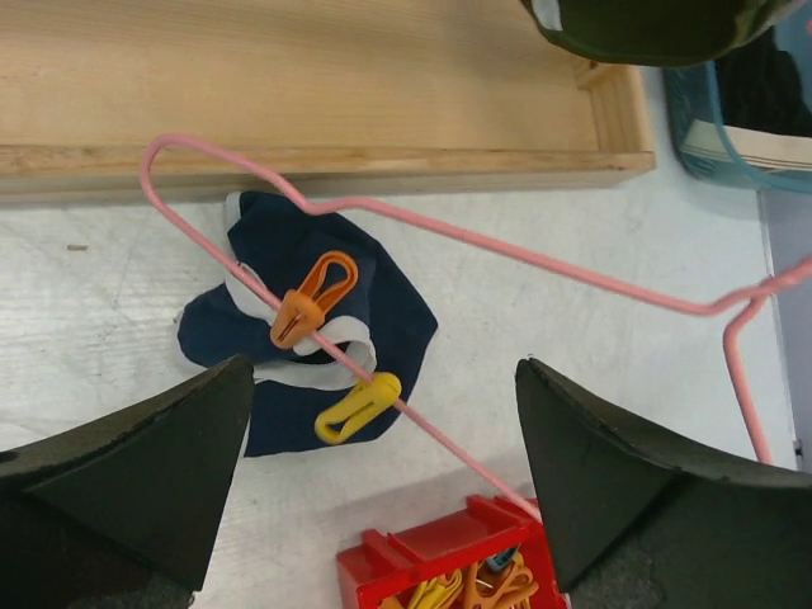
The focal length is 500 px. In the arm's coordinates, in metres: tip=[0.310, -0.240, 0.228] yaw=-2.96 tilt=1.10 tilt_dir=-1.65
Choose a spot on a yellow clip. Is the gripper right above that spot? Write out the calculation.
Yellow clip: pixel (368, 400)
Going straight down, the gripper lands at: (268, 377)
Error right in the picture ≈ 0.029 m
Error up in the picture ≈ -0.012 m
Picture right, in the arm's axes = (cos(yaw), sin(yaw)) = (cos(-2.96), sin(-2.96)) = (-0.984, -0.181)
Picture up, in the arm's axes = (-sin(yaw), cos(yaw)) = (0.181, -0.984)
Move = error right * picture right + error up * picture up = 0.029 * (-0.984, -0.181) + (-0.012) * (0.181, -0.984) = (-0.031, 0.007) m
New position = tip + move = (0.310, -0.240) + (-0.031, 0.007) = (0.279, -0.233) m
Distance to move = sqrt((-0.031)^2 + 0.007^2) = 0.032 m
Lined up (within 0.02 m)? 0.032 >= 0.02, so no
